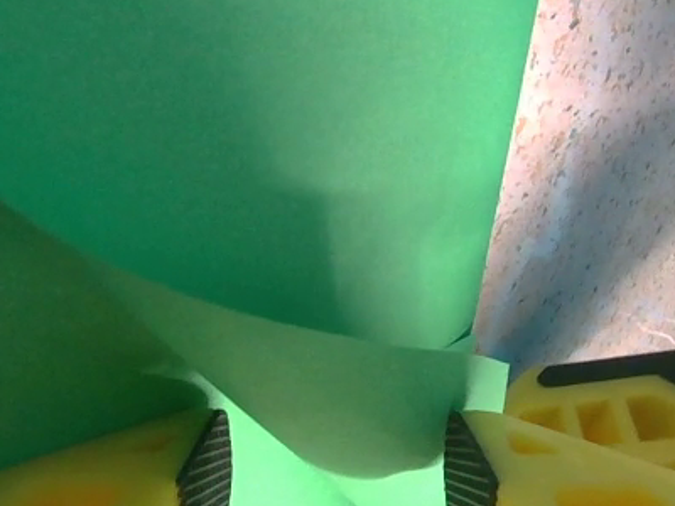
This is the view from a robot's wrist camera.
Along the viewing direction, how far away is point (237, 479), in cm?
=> About 10.5 cm.
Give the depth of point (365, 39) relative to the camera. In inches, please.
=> About 3.3 in.
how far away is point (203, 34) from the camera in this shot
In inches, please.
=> About 2.6 in.
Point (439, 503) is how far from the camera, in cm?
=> About 12.5 cm.
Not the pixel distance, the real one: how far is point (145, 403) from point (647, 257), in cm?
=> About 20.4 cm.
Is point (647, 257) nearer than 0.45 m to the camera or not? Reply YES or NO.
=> YES.
